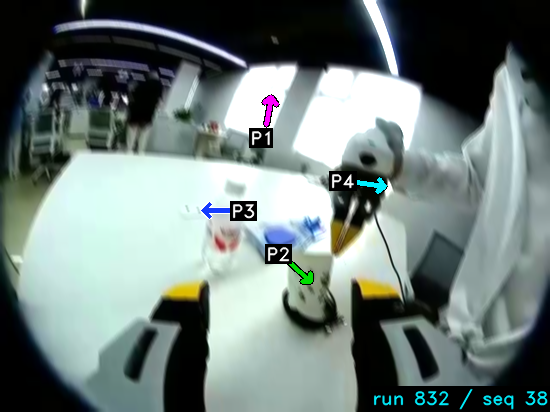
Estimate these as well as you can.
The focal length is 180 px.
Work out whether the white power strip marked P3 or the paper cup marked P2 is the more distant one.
The white power strip

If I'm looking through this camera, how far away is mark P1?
333.4 centimeters

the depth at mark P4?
23.6 centimeters

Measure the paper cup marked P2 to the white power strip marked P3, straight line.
37.9 centimeters

